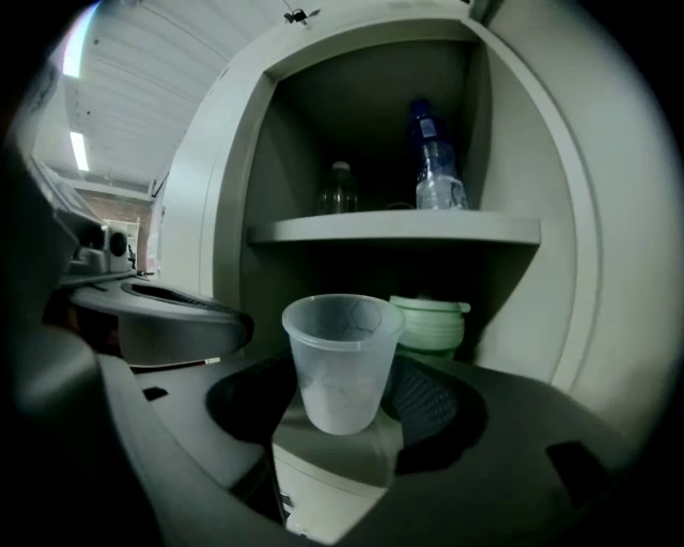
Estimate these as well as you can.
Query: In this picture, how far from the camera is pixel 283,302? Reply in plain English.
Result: Pixel 283,302 sits 24.8 cm from the camera.
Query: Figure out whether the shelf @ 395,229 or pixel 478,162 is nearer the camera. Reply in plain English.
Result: In the comparison between pixel 478,162 and the shelf @ 395,229, the closer to the camera is the shelf @ 395,229.
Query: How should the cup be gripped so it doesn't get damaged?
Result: Hold it gently by its sides, since thin plastic can bend if squeezed too hard.
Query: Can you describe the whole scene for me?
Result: A wide, fisheye-like view shows a gripper holding a translucent plastic cup in front of a pale cabinet. Bottles stand on the cabinet's shelf, and a light green container sits below it. Off to the left, there are bright ceiling lights and part of a larger room.
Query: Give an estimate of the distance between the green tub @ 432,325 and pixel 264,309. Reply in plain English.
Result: The distance of the green tub @ 432,325 from pixel 264,309 is about 20.5 cm.
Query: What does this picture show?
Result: It shows a gripper with a translucent cup in front of an open cabinet holding bottles and a pale green container.
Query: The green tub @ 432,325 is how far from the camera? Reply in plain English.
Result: The depth of the green tub @ 432,325 is 12.5 cm.
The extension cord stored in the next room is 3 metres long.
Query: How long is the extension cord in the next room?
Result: 3 metres
